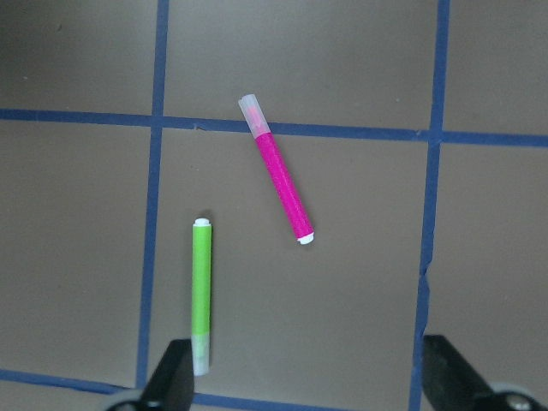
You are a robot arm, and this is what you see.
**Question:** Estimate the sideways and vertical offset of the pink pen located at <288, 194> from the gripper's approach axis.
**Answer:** It's 0.002 meters to the left and 0.047 meters up.

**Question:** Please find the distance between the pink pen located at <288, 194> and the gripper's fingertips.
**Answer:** It's 0.187 meters.

